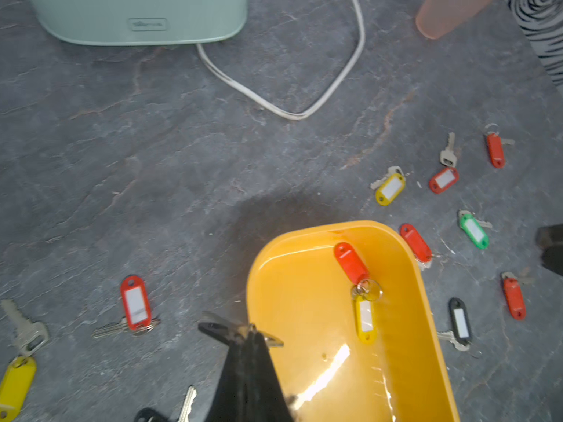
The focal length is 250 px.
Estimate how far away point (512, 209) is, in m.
0.346
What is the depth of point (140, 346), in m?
0.234
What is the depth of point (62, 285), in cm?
23.3
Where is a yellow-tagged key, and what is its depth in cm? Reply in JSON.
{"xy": [20, 373], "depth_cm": 21.2}
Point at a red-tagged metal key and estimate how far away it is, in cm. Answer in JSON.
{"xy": [511, 286], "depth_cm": 31.2}
